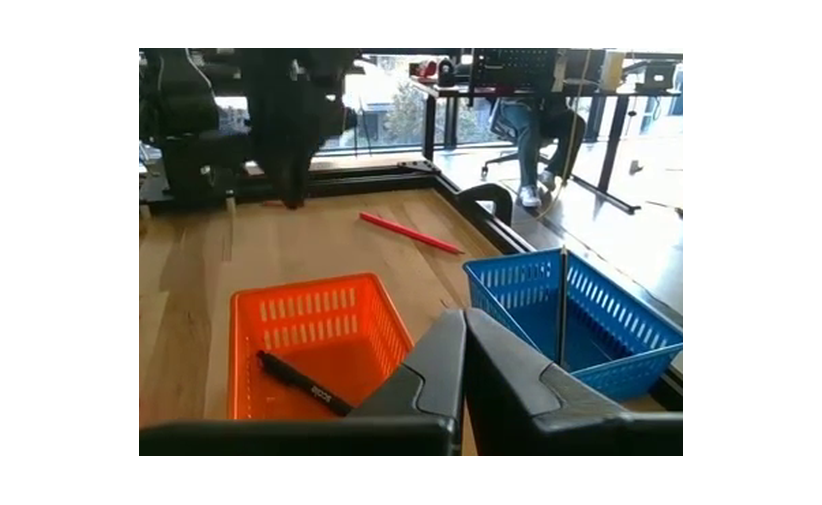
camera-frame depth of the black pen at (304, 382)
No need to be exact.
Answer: 32 centimeters
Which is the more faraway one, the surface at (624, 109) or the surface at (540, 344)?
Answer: the surface at (624, 109)
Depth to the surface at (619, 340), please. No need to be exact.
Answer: 36 centimeters
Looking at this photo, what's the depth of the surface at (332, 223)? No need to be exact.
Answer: 60 centimeters
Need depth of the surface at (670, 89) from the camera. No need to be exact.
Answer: 259 centimeters
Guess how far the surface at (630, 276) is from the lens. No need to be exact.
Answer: 214 centimeters
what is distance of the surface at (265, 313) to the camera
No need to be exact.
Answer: 35 centimeters
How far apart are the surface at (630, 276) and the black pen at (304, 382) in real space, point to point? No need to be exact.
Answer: 216 centimeters
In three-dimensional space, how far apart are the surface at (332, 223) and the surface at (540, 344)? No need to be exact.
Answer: 33 centimeters
